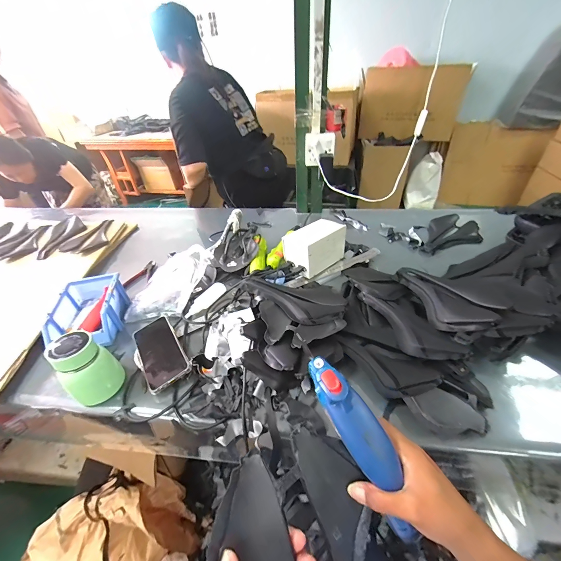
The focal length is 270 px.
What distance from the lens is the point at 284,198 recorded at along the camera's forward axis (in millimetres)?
1262

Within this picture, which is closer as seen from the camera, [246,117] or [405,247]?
[405,247]

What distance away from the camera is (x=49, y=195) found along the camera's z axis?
185.9cm

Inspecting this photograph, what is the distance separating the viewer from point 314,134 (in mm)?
833

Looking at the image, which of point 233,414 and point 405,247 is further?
point 405,247

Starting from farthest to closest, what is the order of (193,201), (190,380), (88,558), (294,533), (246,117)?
1. (193,201)
2. (246,117)
3. (88,558)
4. (190,380)
5. (294,533)

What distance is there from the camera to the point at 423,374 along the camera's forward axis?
472 mm

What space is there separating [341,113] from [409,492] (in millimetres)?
875

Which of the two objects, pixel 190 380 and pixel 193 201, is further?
pixel 193 201

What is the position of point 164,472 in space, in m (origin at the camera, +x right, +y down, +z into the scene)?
(-0.358, 0.594, 0.844)

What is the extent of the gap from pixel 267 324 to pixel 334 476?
285 millimetres

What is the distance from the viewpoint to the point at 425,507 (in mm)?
244

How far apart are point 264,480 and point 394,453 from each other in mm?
126

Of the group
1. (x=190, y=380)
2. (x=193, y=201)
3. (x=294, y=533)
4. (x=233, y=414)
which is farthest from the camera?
(x=193, y=201)

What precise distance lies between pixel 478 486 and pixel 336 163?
7.181 ft

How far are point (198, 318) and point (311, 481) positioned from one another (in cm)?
42.3

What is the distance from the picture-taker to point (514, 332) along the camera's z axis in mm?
481

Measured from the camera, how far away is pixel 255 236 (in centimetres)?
81.9

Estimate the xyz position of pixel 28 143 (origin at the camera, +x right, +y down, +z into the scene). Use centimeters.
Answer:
(-140.0, -76.0, 151.8)

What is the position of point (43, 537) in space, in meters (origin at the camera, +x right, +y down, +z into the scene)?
(-0.702, 0.761, 0.809)

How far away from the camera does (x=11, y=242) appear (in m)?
0.910

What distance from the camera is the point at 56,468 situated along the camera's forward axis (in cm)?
104.8

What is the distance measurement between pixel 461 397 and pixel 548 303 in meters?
0.259
